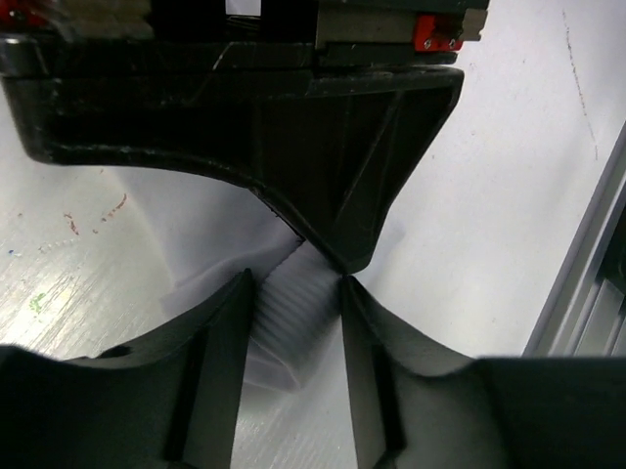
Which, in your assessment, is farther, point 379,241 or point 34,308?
point 379,241

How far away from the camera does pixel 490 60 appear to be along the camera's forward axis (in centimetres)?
22.4

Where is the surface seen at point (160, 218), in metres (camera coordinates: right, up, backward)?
(-0.061, 0.008, -0.155)

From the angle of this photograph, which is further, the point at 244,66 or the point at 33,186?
the point at 33,186

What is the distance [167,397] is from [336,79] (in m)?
0.066

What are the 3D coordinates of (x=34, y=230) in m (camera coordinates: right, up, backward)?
(-0.102, 0.003, -0.139)

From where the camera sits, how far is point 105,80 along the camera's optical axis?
2.02 inches

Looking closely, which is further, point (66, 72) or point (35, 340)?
point (35, 340)

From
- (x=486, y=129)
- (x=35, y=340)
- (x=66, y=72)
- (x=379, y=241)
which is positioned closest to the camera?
(x=66, y=72)

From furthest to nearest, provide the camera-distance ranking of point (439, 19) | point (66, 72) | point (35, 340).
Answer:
point (35, 340) > point (439, 19) > point (66, 72)

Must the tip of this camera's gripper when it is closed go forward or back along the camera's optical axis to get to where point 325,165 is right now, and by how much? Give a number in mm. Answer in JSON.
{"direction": "back", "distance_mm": 48}

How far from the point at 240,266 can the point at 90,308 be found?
5.8 centimetres

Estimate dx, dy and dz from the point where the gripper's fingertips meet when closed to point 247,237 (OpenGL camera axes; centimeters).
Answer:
(-2.2, 1.7, -1.7)

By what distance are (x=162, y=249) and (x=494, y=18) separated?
23.1cm

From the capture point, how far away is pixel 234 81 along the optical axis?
2.48 inches

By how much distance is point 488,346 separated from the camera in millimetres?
209

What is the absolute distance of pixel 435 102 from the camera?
4.15 inches

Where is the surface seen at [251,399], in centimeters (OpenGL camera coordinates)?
(-2.5, -6.9, -16.2)

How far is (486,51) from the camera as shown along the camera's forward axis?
224 mm

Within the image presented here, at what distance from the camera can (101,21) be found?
1.79 inches

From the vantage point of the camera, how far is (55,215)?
0.465ft

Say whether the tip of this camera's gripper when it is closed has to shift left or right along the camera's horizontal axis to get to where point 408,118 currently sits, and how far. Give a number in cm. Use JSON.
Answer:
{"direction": "right", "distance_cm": 3.3}

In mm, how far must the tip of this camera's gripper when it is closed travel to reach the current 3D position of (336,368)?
54

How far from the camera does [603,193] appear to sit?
0.252 meters

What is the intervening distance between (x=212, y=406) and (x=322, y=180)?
6.2 centimetres

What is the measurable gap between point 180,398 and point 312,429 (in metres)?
0.122

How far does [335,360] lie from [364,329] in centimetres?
9.2
